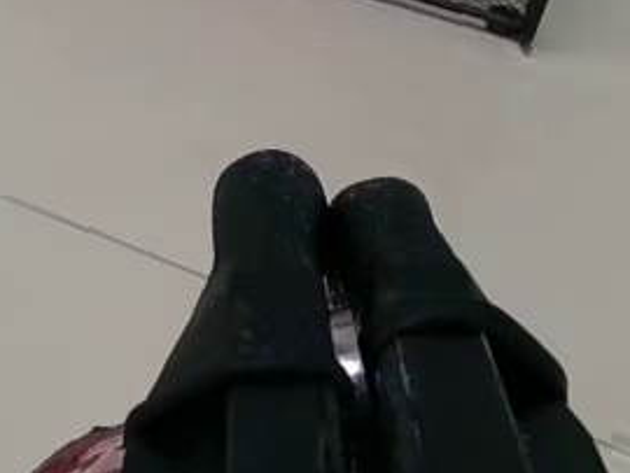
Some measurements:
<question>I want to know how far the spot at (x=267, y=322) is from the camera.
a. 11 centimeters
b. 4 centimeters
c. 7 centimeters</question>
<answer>c</answer>
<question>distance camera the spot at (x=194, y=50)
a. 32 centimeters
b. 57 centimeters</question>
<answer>a</answer>
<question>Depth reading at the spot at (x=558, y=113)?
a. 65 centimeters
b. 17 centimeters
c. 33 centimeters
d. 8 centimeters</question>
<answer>c</answer>
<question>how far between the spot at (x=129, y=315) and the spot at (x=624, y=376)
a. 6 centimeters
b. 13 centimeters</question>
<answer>b</answer>
